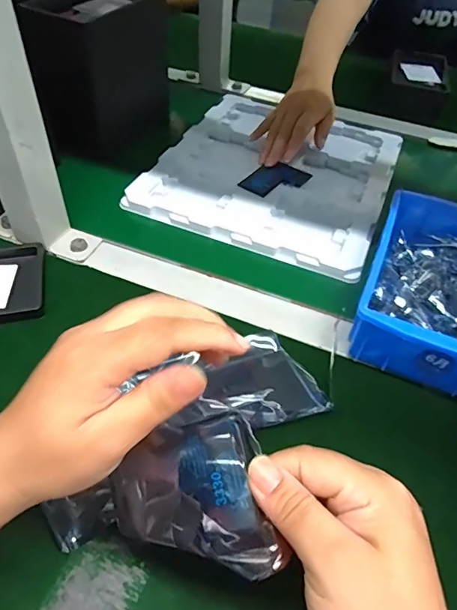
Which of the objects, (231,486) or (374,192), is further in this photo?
(374,192)

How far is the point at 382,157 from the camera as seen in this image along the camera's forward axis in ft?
2.019

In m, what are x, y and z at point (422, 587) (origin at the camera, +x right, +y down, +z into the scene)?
(0.074, 0.107, 0.167)

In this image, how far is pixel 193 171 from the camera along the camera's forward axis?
564 millimetres

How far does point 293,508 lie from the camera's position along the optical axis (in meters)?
0.186

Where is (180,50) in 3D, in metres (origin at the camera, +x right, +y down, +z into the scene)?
(-0.115, -0.616, 1.068)

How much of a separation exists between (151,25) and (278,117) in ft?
0.619

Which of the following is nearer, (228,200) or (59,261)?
(59,261)

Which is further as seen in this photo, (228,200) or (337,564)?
(228,200)

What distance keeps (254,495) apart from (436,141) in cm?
66.1

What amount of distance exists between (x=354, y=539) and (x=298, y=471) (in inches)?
1.47

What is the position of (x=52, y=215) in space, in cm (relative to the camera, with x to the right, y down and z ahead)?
(-17.4, -8.8, 43.4)

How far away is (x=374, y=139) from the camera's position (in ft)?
2.124

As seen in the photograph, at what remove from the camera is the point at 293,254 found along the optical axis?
1.524 feet

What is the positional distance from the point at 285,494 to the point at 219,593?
11.5cm

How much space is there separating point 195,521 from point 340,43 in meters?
0.684

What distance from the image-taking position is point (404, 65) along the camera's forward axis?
78.4 cm

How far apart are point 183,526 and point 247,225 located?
34.4 cm

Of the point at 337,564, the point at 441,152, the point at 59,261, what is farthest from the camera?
the point at 441,152

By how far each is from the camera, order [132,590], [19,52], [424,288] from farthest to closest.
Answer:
[424,288] → [19,52] → [132,590]

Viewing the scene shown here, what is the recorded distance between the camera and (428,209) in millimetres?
456

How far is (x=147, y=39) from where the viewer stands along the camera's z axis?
54.4 centimetres

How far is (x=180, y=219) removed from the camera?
1.613 ft
